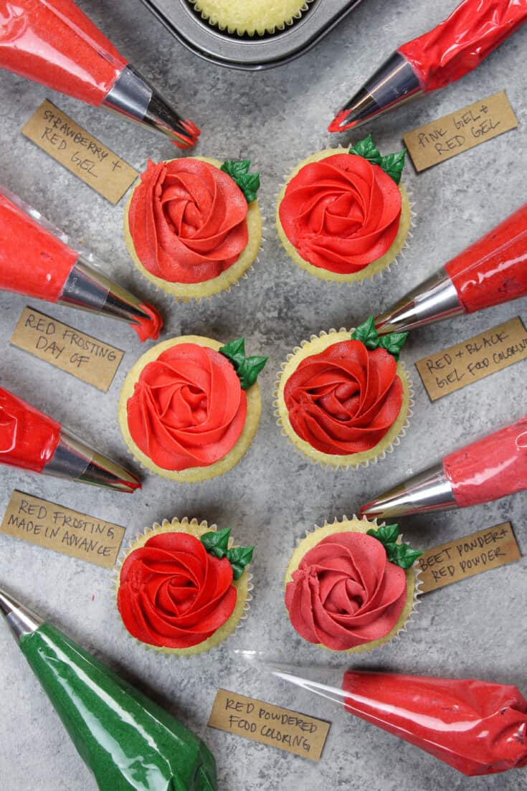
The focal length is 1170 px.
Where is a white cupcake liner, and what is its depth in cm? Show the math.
Position in the image: (415, 596)
Opposite edges: (335, 518), (387, 645)
Apparent size = sqrt((387 - 335)^2 + (645 - 518)^2) = 137 px
True size ≈ 6.8 cm
Distance from the camera = focal length * true size / apparent size = 1170 * 6.8 / 137 = 58.1 cm
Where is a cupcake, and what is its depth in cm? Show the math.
Position in the image: (344, 397)
Opposite edges: (311, 459), (373, 318)
Apparent size = sqrt((373 - 311)^2 + (459 - 318)^2) = 154 px
True size ≈ 7.1 cm
Distance from the camera = focal length * true size / apparent size = 1170 * 7.1 / 154 = 53.9 cm
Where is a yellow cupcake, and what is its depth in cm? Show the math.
Position in the image: (190, 405)
Opposite edges: (150, 350), (223, 473)
Apparent size = sqrt((223 - 150)^2 + (473 - 350)^2) = 143 px
True size ≈ 6.6 cm
Distance from the camera = focal length * true size / apparent size = 1170 * 6.6 / 143 = 54.0 cm
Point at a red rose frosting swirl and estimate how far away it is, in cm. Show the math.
Position in the image: (187, 221)
Opposite edges: (169, 162), (206, 279)
Apparent size = sqrt((206 - 169)^2 + (279 - 162)^2) = 123 px
True size ≈ 5.7 cm
Distance from the camera = focal length * true size / apparent size = 1170 * 5.7 / 123 = 54.2 cm
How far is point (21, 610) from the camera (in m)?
0.582
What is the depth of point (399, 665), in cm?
58.9
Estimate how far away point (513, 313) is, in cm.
58.9
